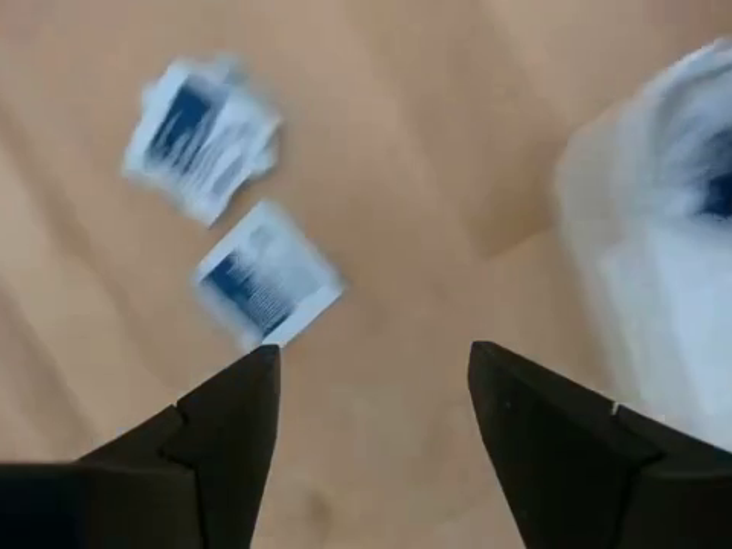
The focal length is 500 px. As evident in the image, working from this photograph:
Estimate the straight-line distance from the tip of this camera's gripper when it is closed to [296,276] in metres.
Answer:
0.099

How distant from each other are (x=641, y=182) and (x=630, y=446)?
0.515 ft

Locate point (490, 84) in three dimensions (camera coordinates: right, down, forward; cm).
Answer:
(4.6, -7.2, 19.1)

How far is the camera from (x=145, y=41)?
194 mm

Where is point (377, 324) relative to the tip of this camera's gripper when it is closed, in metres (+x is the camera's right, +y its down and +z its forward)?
(0.003, 0.001, 0.095)

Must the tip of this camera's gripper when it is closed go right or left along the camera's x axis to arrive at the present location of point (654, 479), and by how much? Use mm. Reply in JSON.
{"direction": "right", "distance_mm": 30}

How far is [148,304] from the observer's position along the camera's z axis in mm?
209

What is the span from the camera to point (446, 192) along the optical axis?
0.645ft

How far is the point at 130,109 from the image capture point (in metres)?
0.198

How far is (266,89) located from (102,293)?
0.114 m

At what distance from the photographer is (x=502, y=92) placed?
19.1 cm

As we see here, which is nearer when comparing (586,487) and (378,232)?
(586,487)

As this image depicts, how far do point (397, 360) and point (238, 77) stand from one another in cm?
13.2

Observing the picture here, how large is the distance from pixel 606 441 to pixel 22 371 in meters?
0.246

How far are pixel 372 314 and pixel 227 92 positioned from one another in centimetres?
10.7

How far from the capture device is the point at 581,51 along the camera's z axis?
188 mm

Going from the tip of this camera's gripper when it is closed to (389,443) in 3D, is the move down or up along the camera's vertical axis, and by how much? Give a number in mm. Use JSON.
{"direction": "down", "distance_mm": 53}

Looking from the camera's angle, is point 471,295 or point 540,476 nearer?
point 540,476

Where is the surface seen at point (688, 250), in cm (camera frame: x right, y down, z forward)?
(12.1, -0.9, 19.5)

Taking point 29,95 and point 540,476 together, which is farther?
point 29,95

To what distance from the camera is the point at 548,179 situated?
0.638 feet

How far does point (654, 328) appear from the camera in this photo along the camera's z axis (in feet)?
0.656

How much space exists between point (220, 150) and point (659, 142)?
0.167 meters

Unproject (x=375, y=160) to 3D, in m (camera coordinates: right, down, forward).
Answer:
(0.003, -0.045, 0.196)

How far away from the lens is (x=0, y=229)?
208 millimetres
